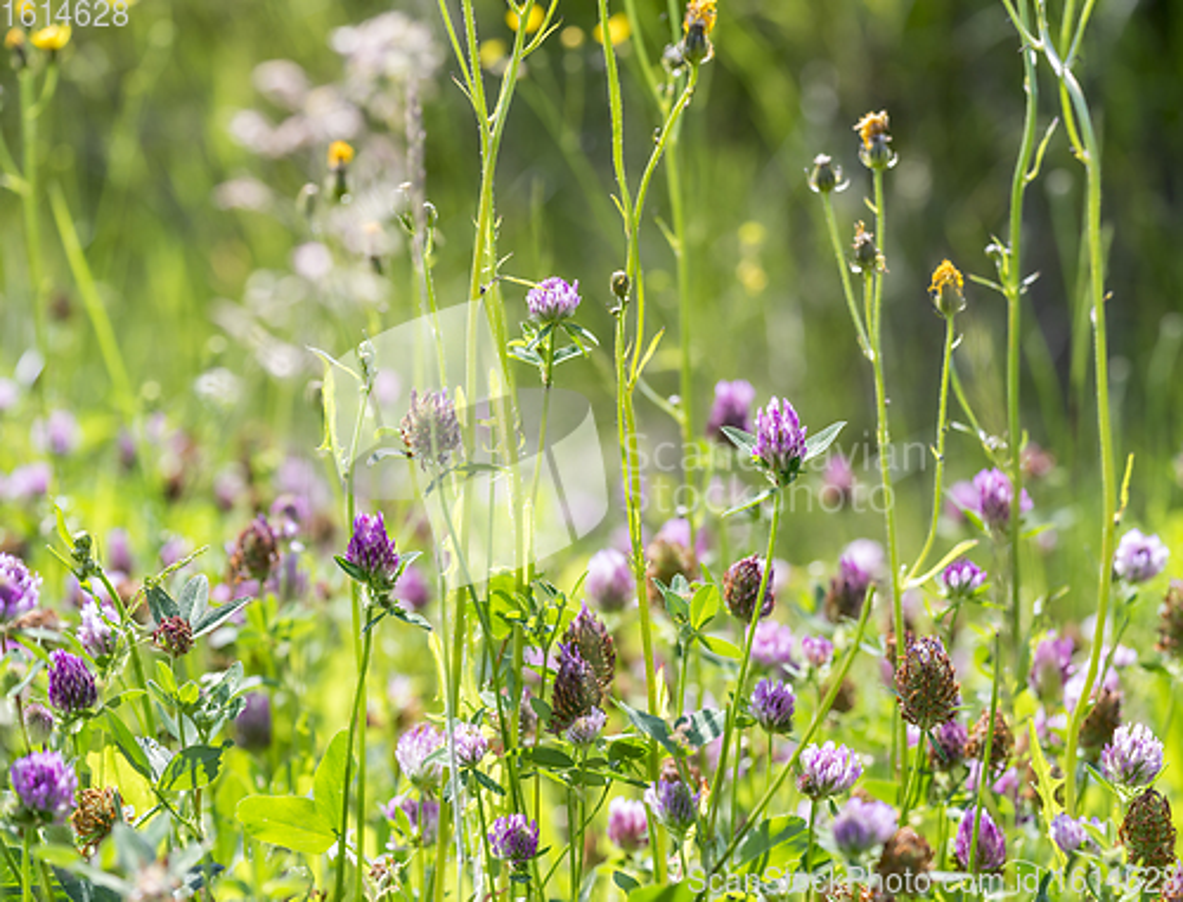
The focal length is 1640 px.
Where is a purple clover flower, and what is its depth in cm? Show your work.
Position in the image: (779, 441)
Opposite edges: (777, 398), (781, 484)
Apparent span = √((781 - 777)² + (484 - 398)²) = 86 px
True span ≈ 2.4 cm
Distance from the camera = focal length · true span / apparent span = 1640 · 2.4 / 86 = 45.8 cm
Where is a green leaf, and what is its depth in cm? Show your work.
Position in the image: (1046, 791)
Opposite edges: (1032, 720), (1061, 867)
Apparent span = √((1061 - 1032)² + (867 - 720)²) = 150 px
True span ≈ 4.4 cm
Distance from the camera = focal length · true span / apparent span = 1640 · 4.4 / 150 = 48.1 cm
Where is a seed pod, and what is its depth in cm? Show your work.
Position in the image: (926, 685)
Opposite edges: (926, 638), (928, 727)
Apparent span = √((928 - 926)² + (727 - 638)²) = 89 px
True span ≈ 2.6 cm
Distance from the camera = focal length · true span / apparent span = 1640 · 2.6 / 89 = 47.9 cm
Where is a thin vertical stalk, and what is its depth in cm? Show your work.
Position in the image: (1099, 384)
Opposite edges: (1042, 22), (1070, 810)
Apparent span = √((1070 - 1042)² + (810 - 22)²) = 788 px
True span ≈ 21.6 cm
Distance from the camera = focal length · true span / apparent span = 1640 · 21.6 / 788 = 45.0 cm
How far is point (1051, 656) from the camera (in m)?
0.580
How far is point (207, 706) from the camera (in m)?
0.491
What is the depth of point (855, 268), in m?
0.502
